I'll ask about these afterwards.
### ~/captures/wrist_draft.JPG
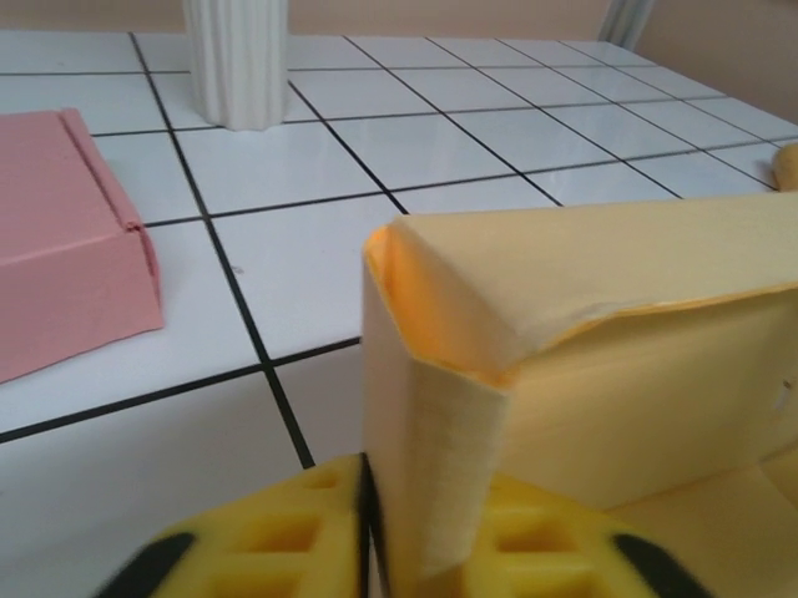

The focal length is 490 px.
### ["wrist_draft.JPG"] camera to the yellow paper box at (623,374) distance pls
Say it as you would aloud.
Twelve centimetres.

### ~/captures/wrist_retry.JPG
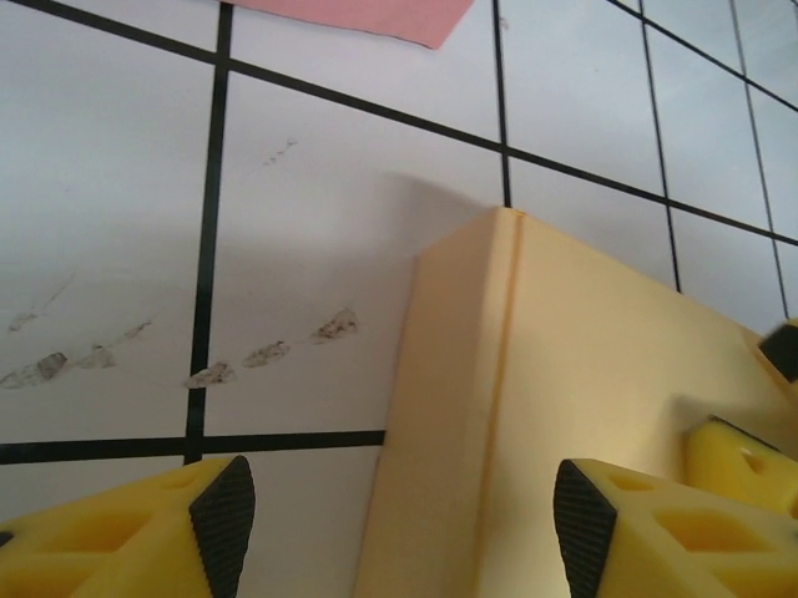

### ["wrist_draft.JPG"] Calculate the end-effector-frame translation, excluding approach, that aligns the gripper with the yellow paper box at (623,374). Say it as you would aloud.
Right: six centimetres / up: zero centimetres.

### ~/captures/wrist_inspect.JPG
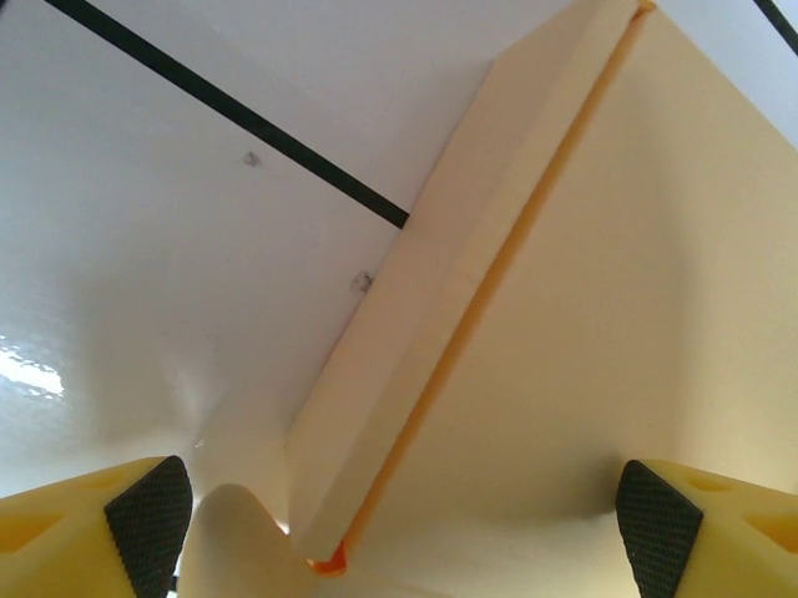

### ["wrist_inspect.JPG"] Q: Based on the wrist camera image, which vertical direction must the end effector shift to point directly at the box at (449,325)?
Up.

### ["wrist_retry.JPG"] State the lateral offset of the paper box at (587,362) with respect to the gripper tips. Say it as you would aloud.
Right: five centimetres.

